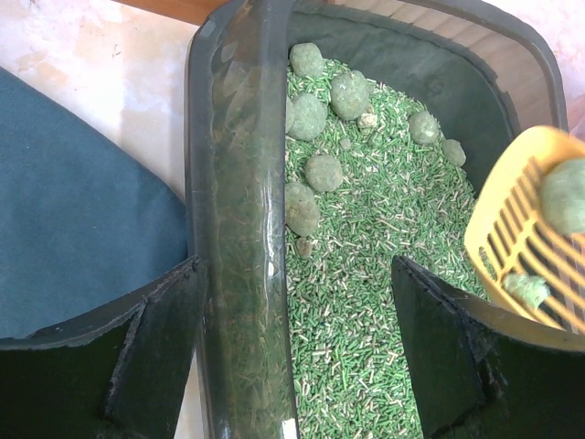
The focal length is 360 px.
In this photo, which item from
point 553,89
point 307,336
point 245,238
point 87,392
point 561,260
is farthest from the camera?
point 553,89

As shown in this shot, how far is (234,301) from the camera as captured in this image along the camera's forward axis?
0.147 metres

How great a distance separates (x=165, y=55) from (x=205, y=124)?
10.2cm

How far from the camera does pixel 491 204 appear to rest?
0.527 feet

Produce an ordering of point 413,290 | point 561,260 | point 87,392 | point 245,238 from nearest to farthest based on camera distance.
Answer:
point 87,392 → point 413,290 → point 245,238 → point 561,260

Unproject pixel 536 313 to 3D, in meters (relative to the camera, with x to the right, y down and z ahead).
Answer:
(0.103, 0.040, 0.153)

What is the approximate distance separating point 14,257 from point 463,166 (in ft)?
1.045

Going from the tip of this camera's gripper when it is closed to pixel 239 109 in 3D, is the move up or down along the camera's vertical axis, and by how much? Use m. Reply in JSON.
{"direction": "up", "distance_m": 0.067}

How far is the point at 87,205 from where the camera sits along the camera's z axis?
0.179 metres

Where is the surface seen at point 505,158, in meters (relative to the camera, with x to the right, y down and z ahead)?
(0.099, -0.029, 0.169)

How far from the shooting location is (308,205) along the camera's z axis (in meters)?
0.224

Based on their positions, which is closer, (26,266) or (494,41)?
(26,266)

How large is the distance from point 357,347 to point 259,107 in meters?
0.149

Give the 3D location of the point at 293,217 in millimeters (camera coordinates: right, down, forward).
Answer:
(-2, -2, 220)

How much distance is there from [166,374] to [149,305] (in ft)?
0.084

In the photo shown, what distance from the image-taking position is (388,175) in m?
0.289

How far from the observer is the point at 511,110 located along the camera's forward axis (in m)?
0.279

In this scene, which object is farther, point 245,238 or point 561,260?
point 561,260

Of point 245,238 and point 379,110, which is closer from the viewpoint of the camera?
point 245,238

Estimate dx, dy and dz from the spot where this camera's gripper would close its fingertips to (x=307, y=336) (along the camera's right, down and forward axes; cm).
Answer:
(0.5, 4.7, 5.6)

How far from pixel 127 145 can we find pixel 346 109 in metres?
0.150

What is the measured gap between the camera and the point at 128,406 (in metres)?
0.082

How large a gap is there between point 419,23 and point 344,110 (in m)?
0.072

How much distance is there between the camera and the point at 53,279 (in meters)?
0.167

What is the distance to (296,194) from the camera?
8.79 inches

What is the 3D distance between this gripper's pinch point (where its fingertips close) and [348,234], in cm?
9.9

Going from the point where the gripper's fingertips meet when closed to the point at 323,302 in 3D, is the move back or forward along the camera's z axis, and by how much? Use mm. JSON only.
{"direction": "forward", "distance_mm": 65}
